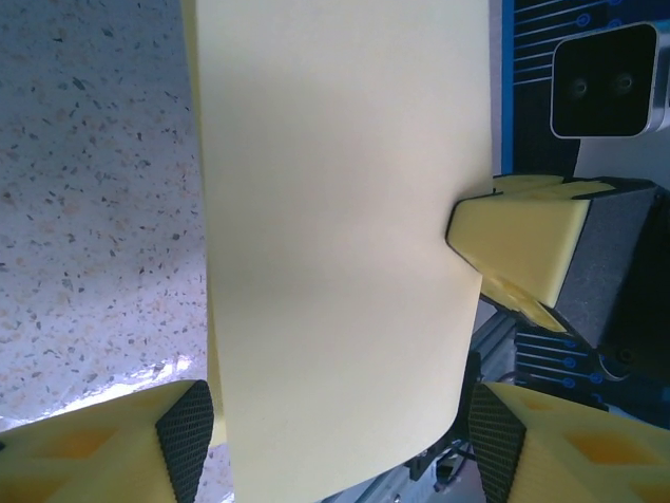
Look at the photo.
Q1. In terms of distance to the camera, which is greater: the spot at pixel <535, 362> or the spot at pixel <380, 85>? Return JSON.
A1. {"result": "spot at pixel <535, 362>"}

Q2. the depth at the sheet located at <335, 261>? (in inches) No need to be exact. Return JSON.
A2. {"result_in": 5}

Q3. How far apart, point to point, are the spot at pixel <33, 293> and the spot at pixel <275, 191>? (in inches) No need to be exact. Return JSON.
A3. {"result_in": 4}

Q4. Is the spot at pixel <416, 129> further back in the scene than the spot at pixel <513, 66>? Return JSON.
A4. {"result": false}

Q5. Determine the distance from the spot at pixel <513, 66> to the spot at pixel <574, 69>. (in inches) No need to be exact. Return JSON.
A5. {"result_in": 22}

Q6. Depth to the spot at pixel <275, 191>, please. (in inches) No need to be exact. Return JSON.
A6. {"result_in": 4}

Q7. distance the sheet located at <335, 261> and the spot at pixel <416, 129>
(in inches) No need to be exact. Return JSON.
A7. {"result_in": 2}

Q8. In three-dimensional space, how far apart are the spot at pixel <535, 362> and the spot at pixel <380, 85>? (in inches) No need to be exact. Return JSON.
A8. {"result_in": 28}

